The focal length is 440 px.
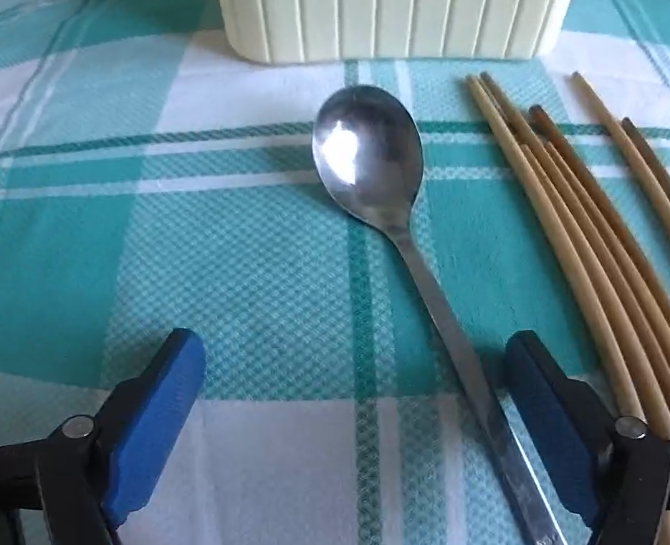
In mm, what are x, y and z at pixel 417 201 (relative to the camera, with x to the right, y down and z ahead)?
(26, -23, 139)

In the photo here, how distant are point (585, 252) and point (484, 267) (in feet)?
0.114

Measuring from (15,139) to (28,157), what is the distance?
21mm

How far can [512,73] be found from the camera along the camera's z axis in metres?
0.168

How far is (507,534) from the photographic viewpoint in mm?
94

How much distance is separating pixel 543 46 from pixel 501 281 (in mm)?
119

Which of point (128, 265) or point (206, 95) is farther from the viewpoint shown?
point (206, 95)

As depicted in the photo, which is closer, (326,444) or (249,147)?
(326,444)

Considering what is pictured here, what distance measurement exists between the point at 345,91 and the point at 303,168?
0.099 feet

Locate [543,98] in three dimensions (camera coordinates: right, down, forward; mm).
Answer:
(88, -71, 161)

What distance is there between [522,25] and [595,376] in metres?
0.140

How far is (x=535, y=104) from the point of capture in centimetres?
15.3

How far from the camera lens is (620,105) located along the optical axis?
159 millimetres

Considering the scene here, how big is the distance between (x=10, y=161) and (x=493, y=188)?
201 millimetres

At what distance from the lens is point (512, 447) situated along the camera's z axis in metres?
0.104

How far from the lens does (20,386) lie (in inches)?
4.46

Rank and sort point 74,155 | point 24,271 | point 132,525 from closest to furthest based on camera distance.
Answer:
1. point 132,525
2. point 24,271
3. point 74,155

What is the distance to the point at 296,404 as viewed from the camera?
113mm

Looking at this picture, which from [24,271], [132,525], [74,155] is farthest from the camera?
[74,155]

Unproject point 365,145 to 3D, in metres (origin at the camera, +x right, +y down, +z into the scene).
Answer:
(0.009, -0.038, 0.128)

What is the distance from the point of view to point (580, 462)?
69 millimetres

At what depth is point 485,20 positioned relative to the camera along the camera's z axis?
0.151 meters

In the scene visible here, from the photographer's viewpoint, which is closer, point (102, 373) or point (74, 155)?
point (102, 373)
